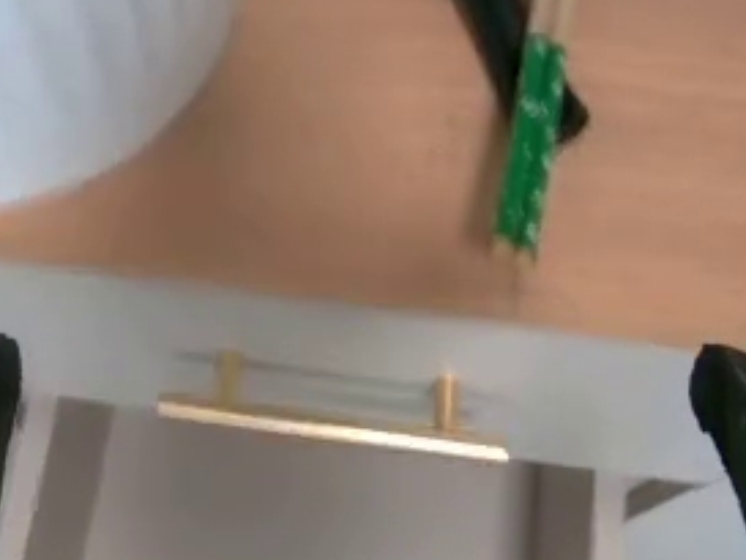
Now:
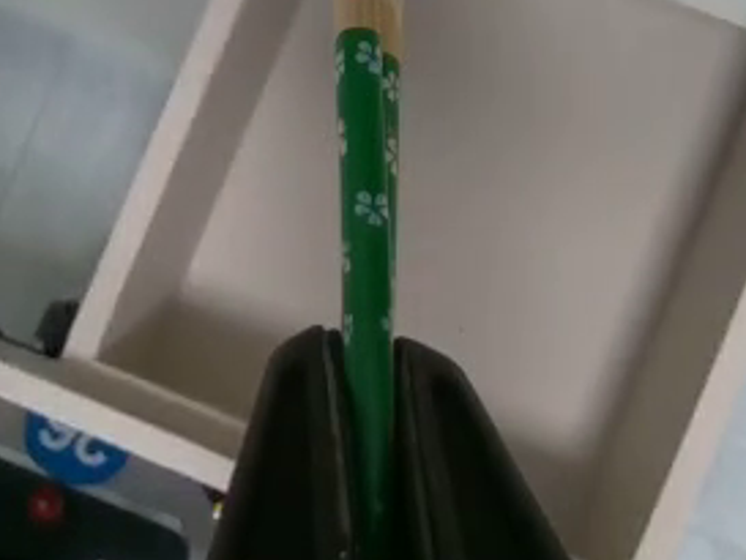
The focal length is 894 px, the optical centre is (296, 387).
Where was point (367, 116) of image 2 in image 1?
moved
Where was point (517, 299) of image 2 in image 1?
out of view
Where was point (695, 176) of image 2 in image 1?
[514, 539]
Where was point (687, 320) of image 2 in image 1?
out of view
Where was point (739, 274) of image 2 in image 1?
out of view
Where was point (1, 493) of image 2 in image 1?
out of view
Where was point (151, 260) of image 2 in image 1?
out of view
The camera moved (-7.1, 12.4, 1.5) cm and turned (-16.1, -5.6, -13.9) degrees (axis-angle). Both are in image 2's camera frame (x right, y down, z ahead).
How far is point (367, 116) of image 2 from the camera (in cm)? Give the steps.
In image 1: it moved, so can't triangulate
Depth ≈ 12.6 cm
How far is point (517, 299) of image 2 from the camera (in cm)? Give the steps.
In image 1: out of view, so can't triangulate
Depth ≈ 64.4 cm
